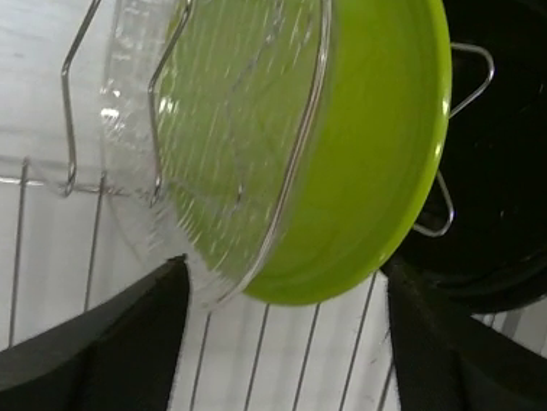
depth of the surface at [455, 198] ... 0.236 m
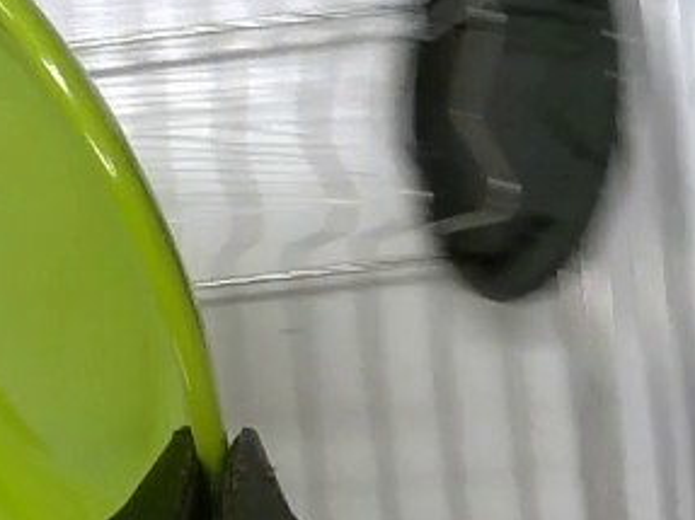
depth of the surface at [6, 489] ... 0.211 m
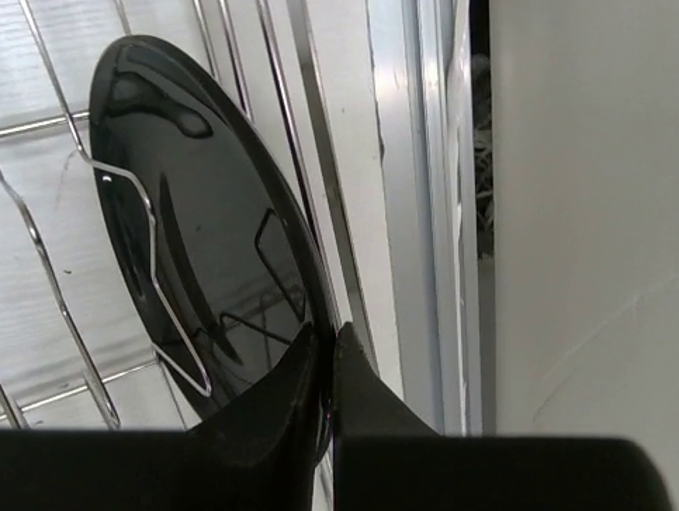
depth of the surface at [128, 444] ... 0.033 m
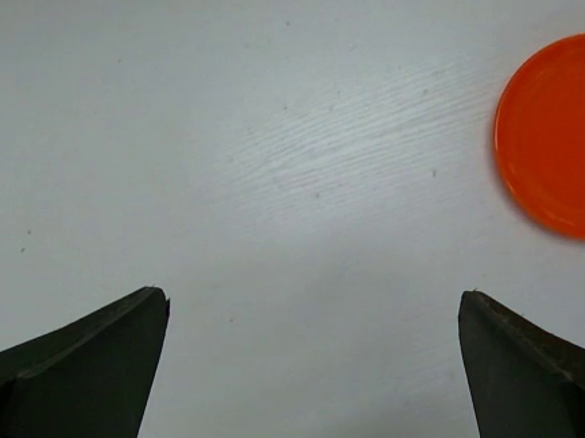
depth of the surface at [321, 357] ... 0.398 m
